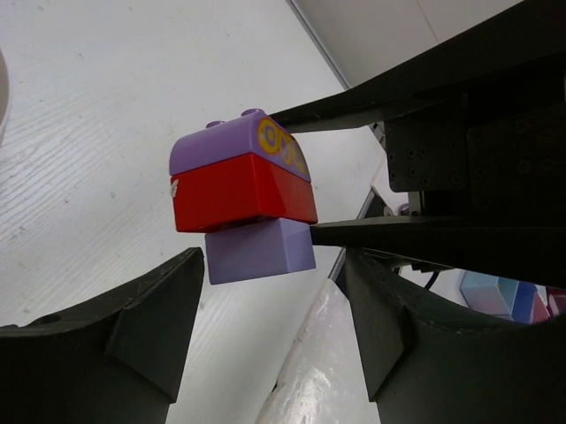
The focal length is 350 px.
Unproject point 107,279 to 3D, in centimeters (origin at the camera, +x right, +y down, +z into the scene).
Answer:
(-14.0, 4.9, 27.1)

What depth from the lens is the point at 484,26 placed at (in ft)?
0.381

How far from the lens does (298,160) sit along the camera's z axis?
14.7 cm

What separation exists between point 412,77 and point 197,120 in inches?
11.25

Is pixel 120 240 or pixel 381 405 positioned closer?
pixel 381 405

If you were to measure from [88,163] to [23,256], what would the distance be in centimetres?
8.7

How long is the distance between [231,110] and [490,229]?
0.343m

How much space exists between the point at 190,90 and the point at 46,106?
0.143 metres

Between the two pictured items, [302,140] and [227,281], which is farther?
[302,140]

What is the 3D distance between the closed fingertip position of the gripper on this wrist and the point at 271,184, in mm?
43

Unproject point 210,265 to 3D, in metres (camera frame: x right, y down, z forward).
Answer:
(-0.027, 0.018, 0.127)

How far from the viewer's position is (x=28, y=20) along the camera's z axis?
0.281 m

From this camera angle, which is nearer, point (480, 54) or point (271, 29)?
point (480, 54)

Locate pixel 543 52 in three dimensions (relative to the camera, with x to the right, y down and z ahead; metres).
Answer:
(0.080, -0.051, 0.106)

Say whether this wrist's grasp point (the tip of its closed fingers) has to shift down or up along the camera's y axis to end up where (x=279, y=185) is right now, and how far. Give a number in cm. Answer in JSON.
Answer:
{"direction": "up", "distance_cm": 2.7}

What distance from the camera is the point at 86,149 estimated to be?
0.285 metres

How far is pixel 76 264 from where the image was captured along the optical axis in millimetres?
259

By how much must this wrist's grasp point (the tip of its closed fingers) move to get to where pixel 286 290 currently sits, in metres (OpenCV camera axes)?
(0.008, 0.067, 0.245)

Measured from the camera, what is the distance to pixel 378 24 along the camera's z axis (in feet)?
1.957

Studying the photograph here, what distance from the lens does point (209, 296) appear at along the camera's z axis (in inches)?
12.87

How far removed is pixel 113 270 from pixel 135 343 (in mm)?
216

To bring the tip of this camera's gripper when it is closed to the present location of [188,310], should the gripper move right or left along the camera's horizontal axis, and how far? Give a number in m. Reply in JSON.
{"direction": "left", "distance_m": 0.031}

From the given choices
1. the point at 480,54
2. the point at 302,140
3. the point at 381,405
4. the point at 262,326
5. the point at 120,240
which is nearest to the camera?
the point at 381,405

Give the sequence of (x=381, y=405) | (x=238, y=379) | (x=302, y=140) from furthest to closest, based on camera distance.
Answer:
(x=302, y=140), (x=238, y=379), (x=381, y=405)

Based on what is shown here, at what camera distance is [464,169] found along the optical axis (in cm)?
14.9

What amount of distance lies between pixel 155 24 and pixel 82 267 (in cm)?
26.6

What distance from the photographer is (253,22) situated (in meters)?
0.482
